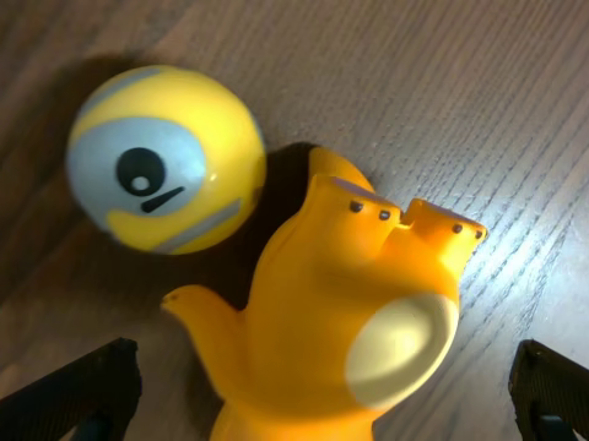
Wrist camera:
**Question:** Where is the ball at pixel (x=165, y=158) relative to my fingertips, in my own frame, in millimeters? No need to be exact. Spell it out.
**Answer:** Left thirty-nine millimetres; up forty-one millimetres; forward twenty-nine millimetres.

**Question:** how far is the orange toy at pixel (x=334, y=344) off the gripper centerline, left or right, in millimeters? No need to be exact. Spell it out.
**Answer:** Right five millimetres.

**Question:** The orange toy at pixel (x=334, y=344) — depth, in millimeters? No need to be exact. Spell it out.
**Answer:** One hundred four millimetres.

